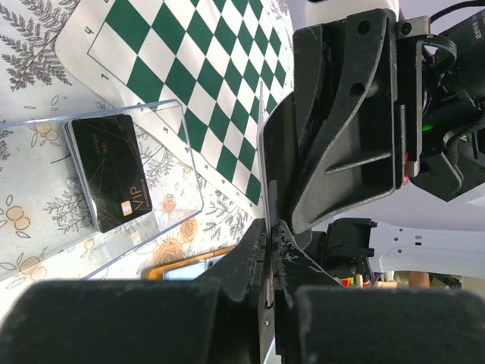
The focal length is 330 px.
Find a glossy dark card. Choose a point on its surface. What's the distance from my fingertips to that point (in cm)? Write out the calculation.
Where the fingertips would meet: pixel (268, 226), depth ≈ 14.9 cm
Glossy dark card: pixel (104, 138), depth ≈ 25.0 cm
Ahead = object depth - fingertip depth = 25.0 - 14.9 = 10.1 cm
Right of the fingertips ≈ -12.7 cm
Down from the fingertips ≈ -5.5 cm
Total distance = √(ahead² + right² + down²) = √(10.1² + (-12.7)² + (-5.5)²) = 17.1 cm
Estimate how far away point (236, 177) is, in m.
0.440
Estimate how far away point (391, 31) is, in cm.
17.0
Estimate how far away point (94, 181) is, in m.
0.242
